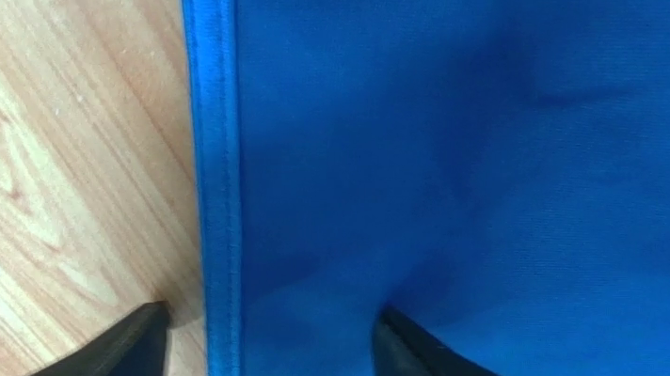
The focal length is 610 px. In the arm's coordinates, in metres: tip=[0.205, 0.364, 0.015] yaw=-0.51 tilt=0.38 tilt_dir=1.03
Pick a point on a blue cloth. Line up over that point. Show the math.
Blue cloth: at (538, 103)
Spot straight below the gripper: (271, 314)
Error right in the picture ≈ 0.055 m
Error up in the picture ≈ 0.053 m
Picture right, in the arm's axes = (cos(yaw), sin(yaw)) = (cos(-0.51), sin(-0.51)) = (0.873, -0.488)
Picture up, in the arm's axes = (-sin(yaw), cos(yaw)) = (0.488, 0.873)
Move = error right · picture right + error up · picture up = 0.055 · (0.873, -0.488) + 0.053 · (0.488, 0.873) = (0.074, 0.019) m
Target = tip + move = (0.205, 0.364) + (0.074, 0.019) = (0.279, 0.383) m
Distance to move = √(0.074² + 0.019²) = 0.076 m
Lined up already (within 0.02 m)? 0.076 ≥ 0.02, so no
